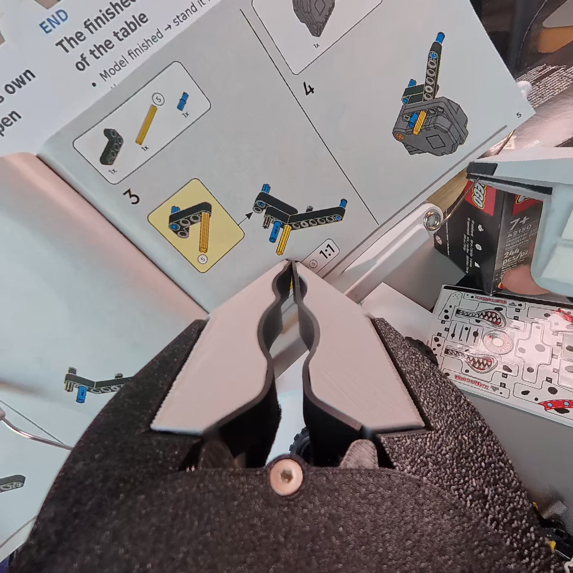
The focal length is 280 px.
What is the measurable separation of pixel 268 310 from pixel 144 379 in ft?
0.141

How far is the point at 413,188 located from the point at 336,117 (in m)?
0.057

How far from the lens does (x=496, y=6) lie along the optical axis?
102.2 centimetres

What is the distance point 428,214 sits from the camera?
15.3cm

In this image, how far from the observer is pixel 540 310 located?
0.802ft

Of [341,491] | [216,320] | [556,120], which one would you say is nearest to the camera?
[341,491]

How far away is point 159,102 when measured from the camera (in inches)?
4.86

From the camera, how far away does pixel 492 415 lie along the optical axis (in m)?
0.219

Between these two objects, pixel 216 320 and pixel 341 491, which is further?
pixel 216 320

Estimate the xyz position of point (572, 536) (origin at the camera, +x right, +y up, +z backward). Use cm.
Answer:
(18.3, -16.0, -16.6)

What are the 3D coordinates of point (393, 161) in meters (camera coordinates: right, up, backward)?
(0.059, 0.067, -0.153)

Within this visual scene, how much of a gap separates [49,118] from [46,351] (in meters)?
0.095

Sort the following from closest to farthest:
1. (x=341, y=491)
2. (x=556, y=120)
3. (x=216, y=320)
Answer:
1. (x=341, y=491)
2. (x=216, y=320)
3. (x=556, y=120)

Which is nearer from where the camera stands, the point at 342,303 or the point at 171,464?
the point at 171,464

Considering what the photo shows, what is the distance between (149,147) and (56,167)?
0.119ft

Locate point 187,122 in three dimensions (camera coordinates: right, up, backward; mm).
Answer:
(-43, 71, -127)

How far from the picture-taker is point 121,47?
0.118m

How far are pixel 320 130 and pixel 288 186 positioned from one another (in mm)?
32

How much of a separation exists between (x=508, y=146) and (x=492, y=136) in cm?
4.2

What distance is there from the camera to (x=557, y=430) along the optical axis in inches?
7.73

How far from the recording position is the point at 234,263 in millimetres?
142

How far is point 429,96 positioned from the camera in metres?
0.149
